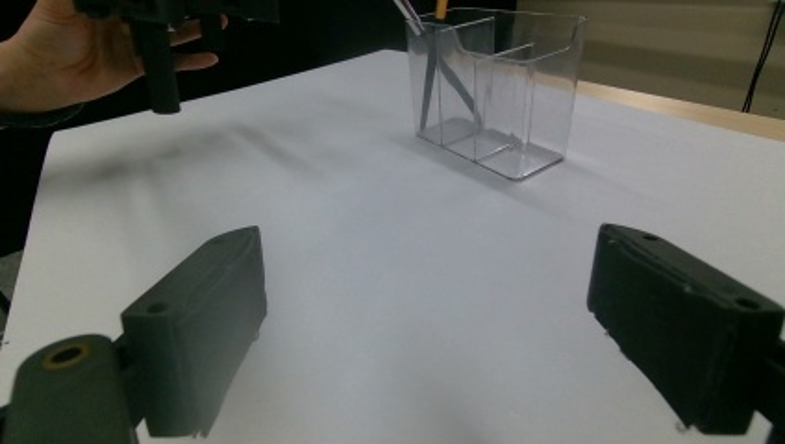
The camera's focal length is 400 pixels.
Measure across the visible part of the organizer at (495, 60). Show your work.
Real span ≈ 13.1 cm
Edges: (411, 87), (573, 99)
Apparent span = √((573 - 411)² + (99 - 87)²) = 162 px
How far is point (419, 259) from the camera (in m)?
0.232
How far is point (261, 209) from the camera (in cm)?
30.1
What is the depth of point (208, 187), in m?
0.339
